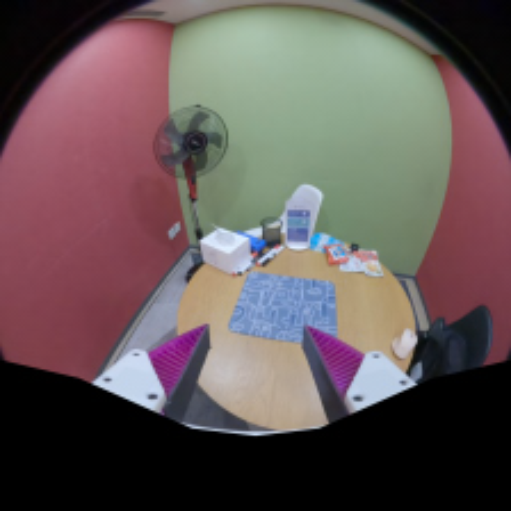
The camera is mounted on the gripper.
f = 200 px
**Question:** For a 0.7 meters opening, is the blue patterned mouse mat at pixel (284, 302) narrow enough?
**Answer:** Yes

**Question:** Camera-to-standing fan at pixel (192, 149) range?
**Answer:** It's roughly 0.937 meters from the lens.

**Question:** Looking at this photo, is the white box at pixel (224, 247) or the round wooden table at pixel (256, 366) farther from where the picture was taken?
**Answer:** That's the white box.

